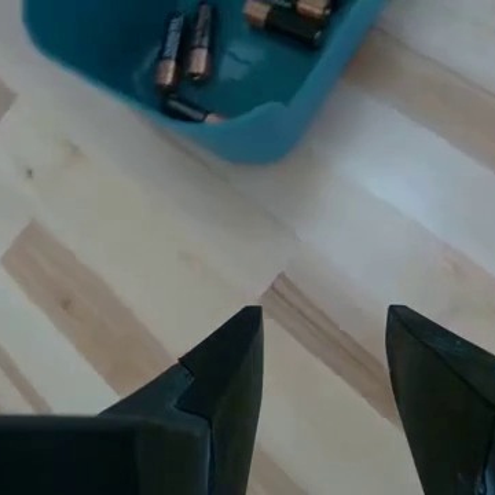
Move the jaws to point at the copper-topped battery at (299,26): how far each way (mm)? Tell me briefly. 0 mm left and 87 mm up in the gripper's frame.
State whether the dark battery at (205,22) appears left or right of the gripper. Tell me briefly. Going by the photo, left.
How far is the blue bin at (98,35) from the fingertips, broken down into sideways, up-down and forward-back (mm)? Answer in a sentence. It's 117 mm left, 84 mm up and 190 mm forward.
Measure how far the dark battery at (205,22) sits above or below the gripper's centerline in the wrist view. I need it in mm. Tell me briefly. Estimate: 92 mm up.
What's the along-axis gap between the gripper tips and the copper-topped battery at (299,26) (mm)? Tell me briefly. 185 mm in the pointing direction.
